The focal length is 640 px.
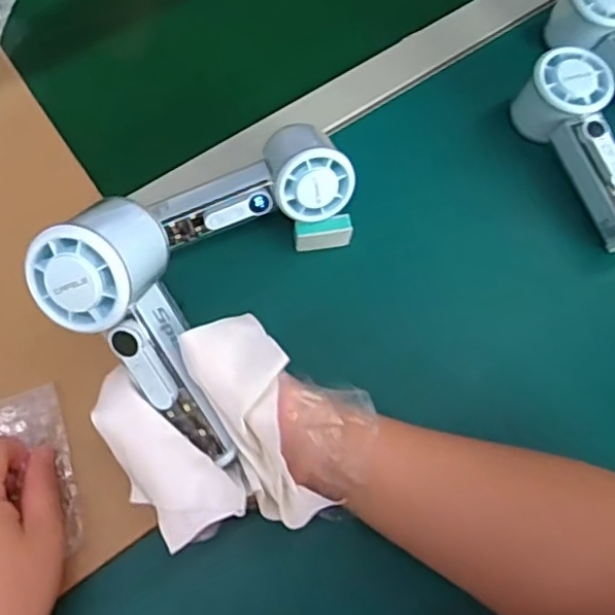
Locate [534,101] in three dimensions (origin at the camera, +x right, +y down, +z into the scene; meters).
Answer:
(0.174, -0.164, 0.512)

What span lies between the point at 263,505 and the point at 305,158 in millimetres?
224

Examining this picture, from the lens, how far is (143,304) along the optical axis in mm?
333

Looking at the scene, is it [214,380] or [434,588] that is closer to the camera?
[214,380]

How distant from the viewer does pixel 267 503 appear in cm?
34.9

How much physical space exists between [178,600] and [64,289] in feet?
0.67

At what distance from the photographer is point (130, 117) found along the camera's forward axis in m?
0.60

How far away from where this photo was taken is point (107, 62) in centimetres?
58.1

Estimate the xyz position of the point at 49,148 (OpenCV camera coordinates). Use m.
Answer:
(-0.224, -0.138, 0.521)

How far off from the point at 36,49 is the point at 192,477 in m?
0.47

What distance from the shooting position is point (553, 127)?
51.3 cm

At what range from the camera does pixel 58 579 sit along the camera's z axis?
0.37 metres

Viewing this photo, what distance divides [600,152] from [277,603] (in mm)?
376

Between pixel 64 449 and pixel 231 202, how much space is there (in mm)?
199

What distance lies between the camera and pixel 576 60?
1.604 feet

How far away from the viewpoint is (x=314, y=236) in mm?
474

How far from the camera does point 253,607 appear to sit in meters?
0.41

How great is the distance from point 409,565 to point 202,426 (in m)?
0.16

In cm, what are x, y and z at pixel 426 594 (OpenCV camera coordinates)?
(6.6, 16.4, 41.6)
